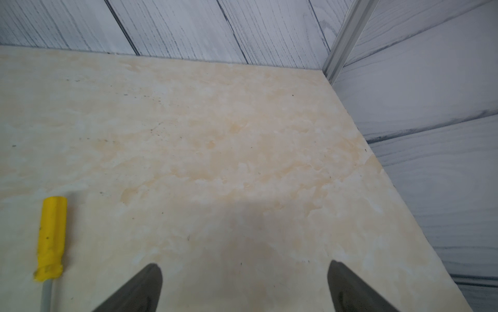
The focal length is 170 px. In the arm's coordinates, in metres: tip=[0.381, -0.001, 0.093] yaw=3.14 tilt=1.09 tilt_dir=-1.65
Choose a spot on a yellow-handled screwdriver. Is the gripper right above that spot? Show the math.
Yellow-handled screwdriver: at (50, 237)
Going straight down, the gripper lands at: (233, 279)
Gap right in the picture ≈ -0.158 m
Gap up in the picture ≈ 0.024 m
Picture right, in the arm's axes = (cos(yaw), sin(yaw)) = (cos(3.14), sin(3.14)) = (-1.000, 0.002)
Picture up, in the arm's axes = (-sin(yaw), cos(yaw)) = (-0.002, -1.000)
Move = gap right * picture right + gap up * picture up = -0.158 * (-1.000, 0.002) + 0.024 * (-0.002, -1.000) = (0.158, -0.024) m
New position = tip + move = (0.381, -0.001) + (0.158, -0.024) = (0.539, -0.025) m
Distance to move = sqrt(0.158^2 + (-0.024)^2) = 0.160 m
Lined up (within 0.02 m)? 0.160 >= 0.02, so no
